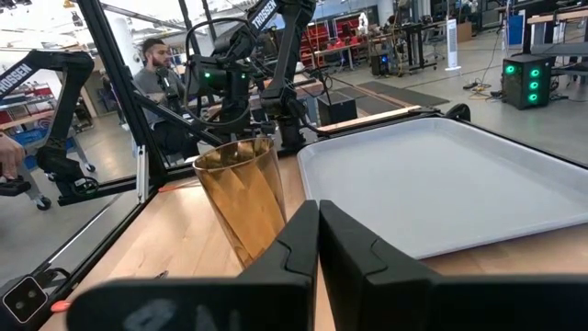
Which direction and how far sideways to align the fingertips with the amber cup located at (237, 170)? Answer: Left: 6.5 cm.
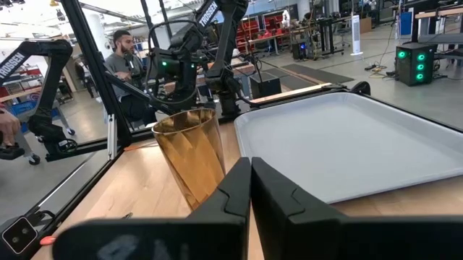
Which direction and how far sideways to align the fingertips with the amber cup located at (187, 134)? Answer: Left: 6.5 cm.
